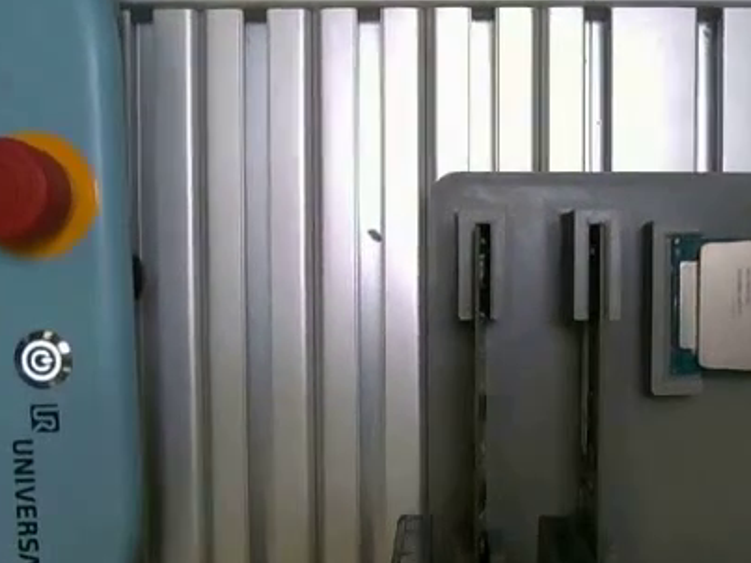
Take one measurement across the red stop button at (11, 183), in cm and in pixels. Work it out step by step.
Physical span ≈ 2.9 cm
Endpoints: (11, 138), (11, 245)
Span in pixels = 245 - 138 = 107 px
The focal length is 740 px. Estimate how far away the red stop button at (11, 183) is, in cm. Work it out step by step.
Distance = focal length · physical span / span in pixels = 740 · 2.9 / 107 = 20.1 cm
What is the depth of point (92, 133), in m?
0.215
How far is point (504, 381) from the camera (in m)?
0.252
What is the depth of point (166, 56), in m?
0.254
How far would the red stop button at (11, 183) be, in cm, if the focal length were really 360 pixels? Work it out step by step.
Distance = focal length · physical span / span in pixels = 360 · 2.9 / 107 = 9.8 cm
